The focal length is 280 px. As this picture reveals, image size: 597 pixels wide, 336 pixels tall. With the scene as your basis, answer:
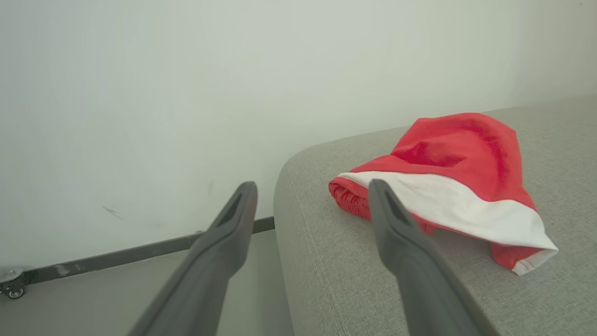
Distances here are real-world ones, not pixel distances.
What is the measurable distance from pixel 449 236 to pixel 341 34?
0.559 m

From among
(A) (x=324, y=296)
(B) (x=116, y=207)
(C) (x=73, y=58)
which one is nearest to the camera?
(A) (x=324, y=296)

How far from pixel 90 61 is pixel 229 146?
33.5cm

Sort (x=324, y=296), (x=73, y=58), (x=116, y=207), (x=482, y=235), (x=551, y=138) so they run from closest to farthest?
(x=482, y=235)
(x=324, y=296)
(x=551, y=138)
(x=73, y=58)
(x=116, y=207)

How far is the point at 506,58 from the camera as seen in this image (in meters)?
0.777

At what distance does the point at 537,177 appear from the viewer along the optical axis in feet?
1.075

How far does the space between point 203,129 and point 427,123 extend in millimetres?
553

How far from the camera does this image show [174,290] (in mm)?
63

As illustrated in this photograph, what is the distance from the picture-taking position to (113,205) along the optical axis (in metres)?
0.740

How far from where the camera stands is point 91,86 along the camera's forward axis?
0.626 meters

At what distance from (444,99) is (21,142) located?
1.058 m

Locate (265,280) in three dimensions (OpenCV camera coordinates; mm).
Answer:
(-84, 291, 708)

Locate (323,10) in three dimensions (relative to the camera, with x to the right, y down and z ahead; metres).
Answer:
(0.055, -0.341, 0.654)

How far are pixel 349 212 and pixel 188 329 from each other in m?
0.279

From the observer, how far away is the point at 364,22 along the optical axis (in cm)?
68.0

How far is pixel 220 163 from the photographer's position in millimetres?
757

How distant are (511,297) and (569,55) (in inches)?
37.35

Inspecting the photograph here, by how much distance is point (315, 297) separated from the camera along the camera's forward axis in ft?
0.913

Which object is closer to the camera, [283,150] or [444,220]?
[444,220]

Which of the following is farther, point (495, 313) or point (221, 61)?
point (221, 61)

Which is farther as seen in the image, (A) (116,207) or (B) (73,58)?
(A) (116,207)

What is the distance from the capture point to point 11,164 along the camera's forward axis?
64.6 cm

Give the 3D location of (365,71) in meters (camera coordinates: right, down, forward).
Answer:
(0.167, -0.236, 0.728)
